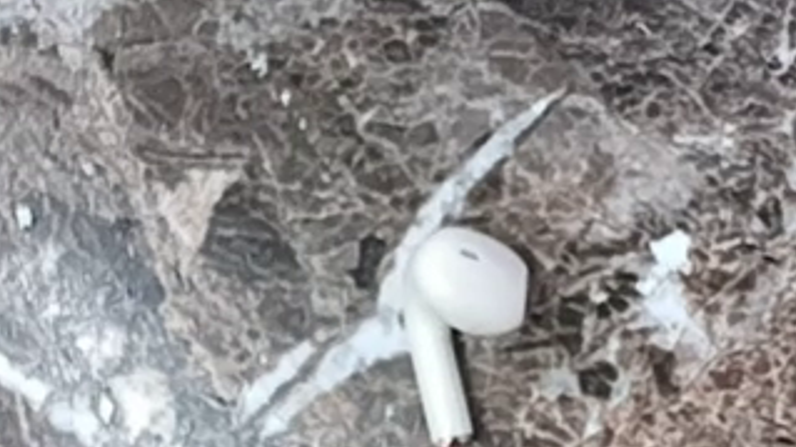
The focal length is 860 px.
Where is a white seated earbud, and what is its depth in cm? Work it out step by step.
Pixel: (465, 278)
Edge pixels: (419, 396), (490, 239)
Span in pixels = √((490 − 419)² + (396 − 239)²) = 172 px
True span ≈ 2.6 cm
Distance from the camera = focal length × true span / span in pixels = 860 × 2.6 / 172 = 13.0 cm
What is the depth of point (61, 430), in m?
0.137
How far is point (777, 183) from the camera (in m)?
0.126
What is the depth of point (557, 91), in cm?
13.6
